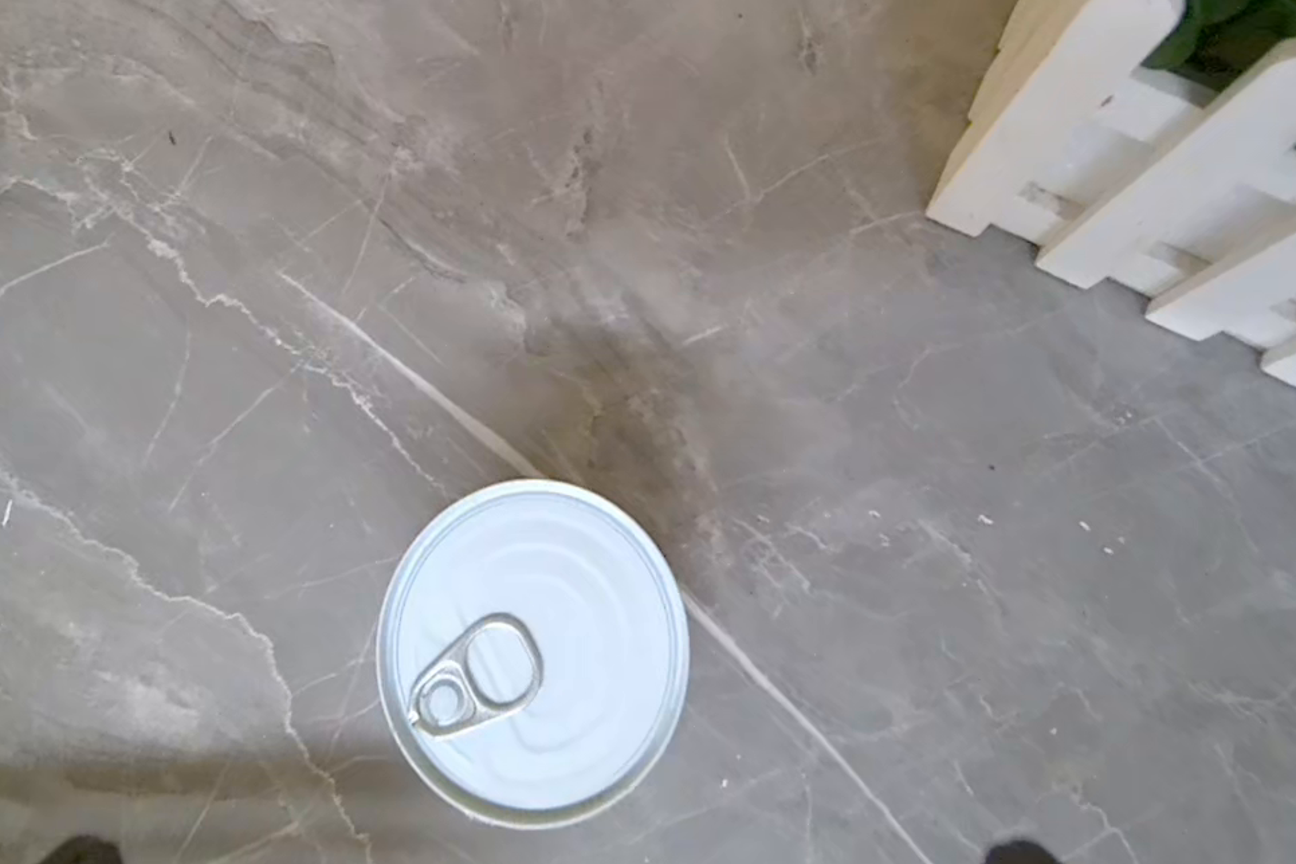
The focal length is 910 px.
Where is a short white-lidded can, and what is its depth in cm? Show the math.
Location: (527, 660)
Edge pixels: (376, 654), (688, 654)
Span in the image = 688 - 376 = 312 px
Physical span ≈ 7.6 cm
Depth = focal length · physical span / span in the image = 910 · 7.6 / 312 = 22.2 cm
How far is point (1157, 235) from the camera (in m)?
0.26
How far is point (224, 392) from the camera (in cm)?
30.4
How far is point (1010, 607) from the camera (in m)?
0.27
